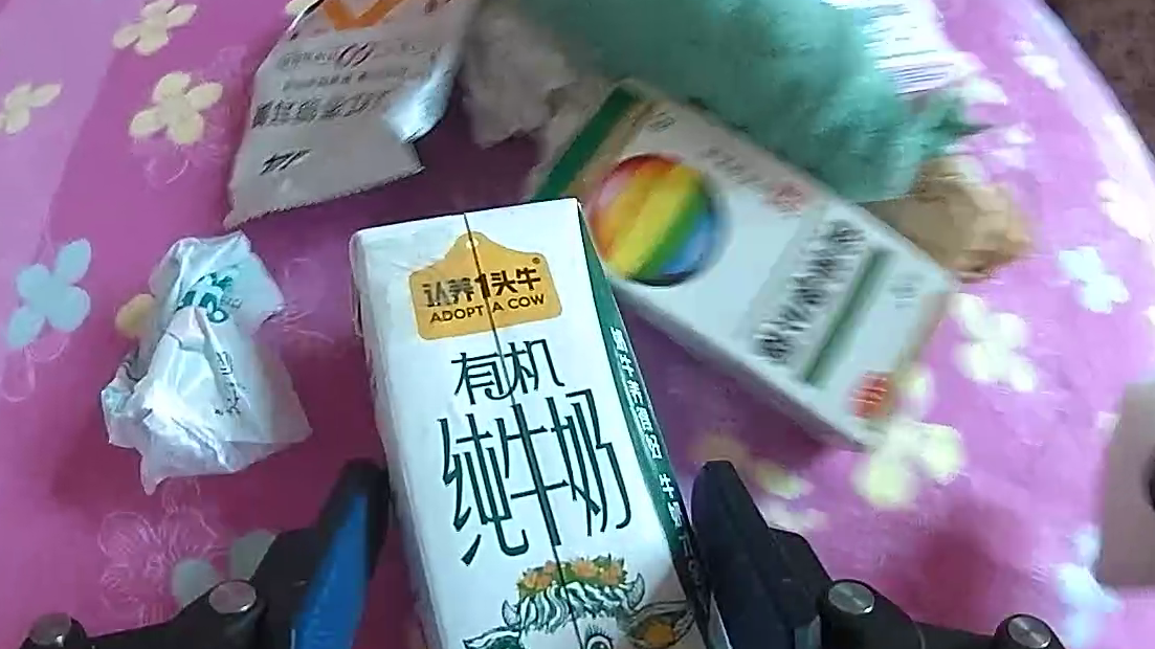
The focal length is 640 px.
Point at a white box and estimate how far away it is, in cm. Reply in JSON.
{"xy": [573, 632], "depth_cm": 9.2}
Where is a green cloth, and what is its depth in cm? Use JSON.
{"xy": [724, 27], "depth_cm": 13.1}
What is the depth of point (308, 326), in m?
0.165
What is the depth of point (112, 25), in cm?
22.6
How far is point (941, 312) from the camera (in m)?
0.137
